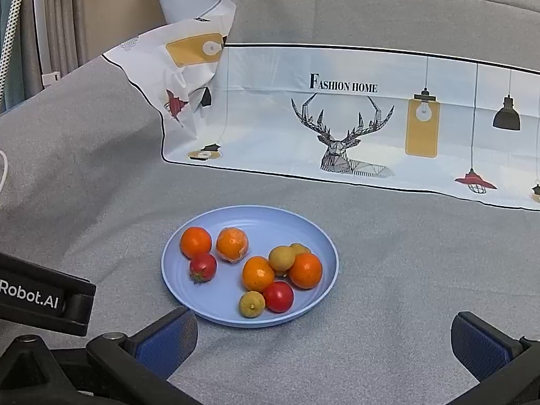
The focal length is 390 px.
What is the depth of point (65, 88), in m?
0.45
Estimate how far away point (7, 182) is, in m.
0.31
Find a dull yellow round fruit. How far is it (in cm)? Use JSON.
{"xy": [251, 304], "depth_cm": 37.2}
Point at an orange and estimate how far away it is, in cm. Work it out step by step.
Pixel: (306, 271)
Opposite edges: (298, 287), (314, 255)
Apparent size = sqrt((314 - 298)^2 + (287 - 255)^2) = 36 px
Real size ≈ 3.8 cm
Distance = focal length * real size / apparent size = 390 * 3.8 / 36 = 41.2 cm
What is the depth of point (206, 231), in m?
0.44
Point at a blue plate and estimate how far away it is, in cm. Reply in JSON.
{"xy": [269, 226], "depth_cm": 49.5}
